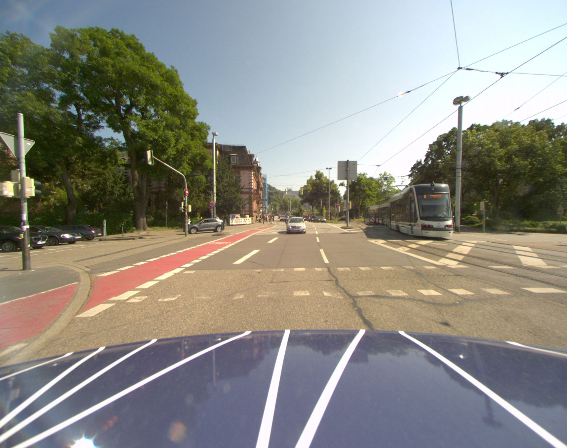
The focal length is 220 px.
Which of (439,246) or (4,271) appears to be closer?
(4,271)

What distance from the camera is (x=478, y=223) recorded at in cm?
3170

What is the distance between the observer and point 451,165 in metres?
29.8

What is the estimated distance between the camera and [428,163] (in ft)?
153

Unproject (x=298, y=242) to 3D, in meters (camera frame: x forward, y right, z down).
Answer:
(14.77, 1.06, 1.20)

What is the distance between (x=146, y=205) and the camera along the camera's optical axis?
25649mm

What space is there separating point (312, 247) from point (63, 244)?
673 inches

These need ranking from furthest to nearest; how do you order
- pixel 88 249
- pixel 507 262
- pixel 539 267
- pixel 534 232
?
pixel 534 232 → pixel 88 249 → pixel 507 262 → pixel 539 267

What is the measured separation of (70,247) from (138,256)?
358 inches

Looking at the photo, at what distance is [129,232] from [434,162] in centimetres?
5309

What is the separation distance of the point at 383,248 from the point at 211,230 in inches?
690

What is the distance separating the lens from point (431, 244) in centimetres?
1264

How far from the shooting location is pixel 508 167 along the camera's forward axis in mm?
23377

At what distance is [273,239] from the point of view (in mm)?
16452

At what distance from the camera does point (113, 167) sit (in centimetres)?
3646

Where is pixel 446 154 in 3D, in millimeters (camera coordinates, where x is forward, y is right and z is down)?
(49881, 37449, -16030)

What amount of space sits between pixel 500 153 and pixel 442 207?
2038 centimetres

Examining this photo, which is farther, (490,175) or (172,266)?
(490,175)

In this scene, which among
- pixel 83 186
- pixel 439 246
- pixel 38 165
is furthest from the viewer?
pixel 83 186

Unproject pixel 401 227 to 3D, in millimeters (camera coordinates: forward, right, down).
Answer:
(17929, 9660, 300)

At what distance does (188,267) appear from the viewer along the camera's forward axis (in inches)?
303

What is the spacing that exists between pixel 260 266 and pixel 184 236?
16.0 metres

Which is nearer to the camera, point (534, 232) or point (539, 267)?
point (539, 267)
